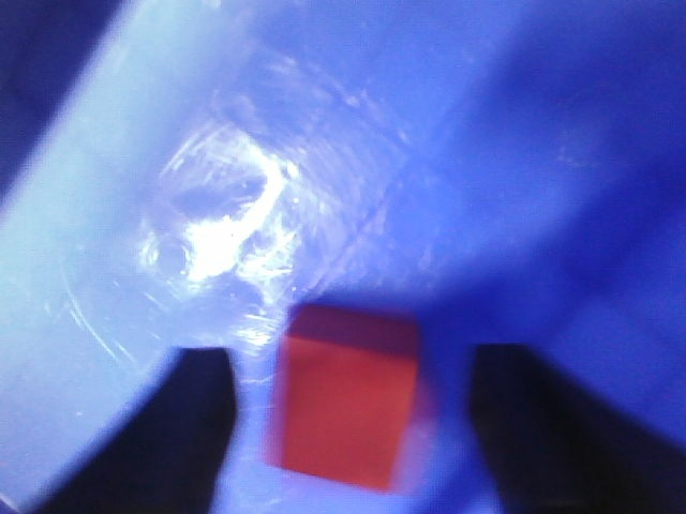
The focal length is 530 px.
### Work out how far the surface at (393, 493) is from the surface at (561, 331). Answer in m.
0.074 m

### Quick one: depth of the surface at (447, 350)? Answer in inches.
6.0 in

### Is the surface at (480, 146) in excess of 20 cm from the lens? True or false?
False

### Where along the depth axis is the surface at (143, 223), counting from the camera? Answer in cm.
15.5 cm

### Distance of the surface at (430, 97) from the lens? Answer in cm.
13.5 cm

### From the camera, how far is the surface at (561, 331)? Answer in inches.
5.8 in

